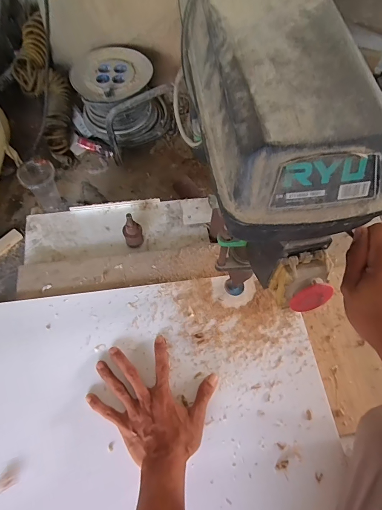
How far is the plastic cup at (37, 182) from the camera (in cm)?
87.1
